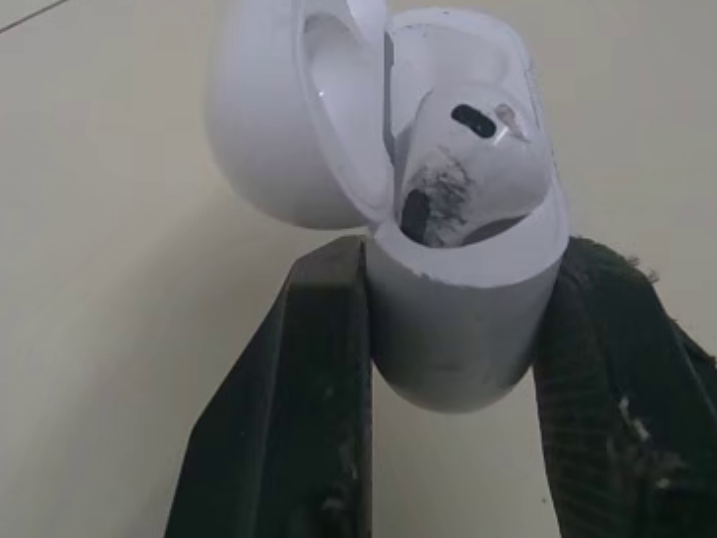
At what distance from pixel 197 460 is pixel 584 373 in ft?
0.114

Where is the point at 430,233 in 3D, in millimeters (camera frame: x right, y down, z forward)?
(7, -4, 75)

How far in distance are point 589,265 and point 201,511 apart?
0.042 metres

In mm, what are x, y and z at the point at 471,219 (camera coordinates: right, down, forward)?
(11, -5, 74)

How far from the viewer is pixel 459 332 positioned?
77 millimetres

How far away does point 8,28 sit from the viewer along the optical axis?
0.683 ft

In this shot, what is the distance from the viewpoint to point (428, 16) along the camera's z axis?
0.302 feet

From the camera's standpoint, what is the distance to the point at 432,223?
7.5 cm

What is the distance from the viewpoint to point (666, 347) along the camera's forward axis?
0.069 metres

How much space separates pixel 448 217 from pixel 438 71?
0.068ft

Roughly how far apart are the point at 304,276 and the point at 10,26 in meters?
0.173

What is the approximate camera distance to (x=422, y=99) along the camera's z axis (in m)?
0.082

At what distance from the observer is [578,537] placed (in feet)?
0.246

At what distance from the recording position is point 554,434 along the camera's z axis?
7.8 cm

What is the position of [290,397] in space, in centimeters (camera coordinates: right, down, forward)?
(-0.6, 1.1, 6.7)

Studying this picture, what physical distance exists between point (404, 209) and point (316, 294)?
0.012 m

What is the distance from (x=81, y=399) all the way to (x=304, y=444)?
0.296ft

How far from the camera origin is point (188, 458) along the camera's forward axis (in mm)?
67
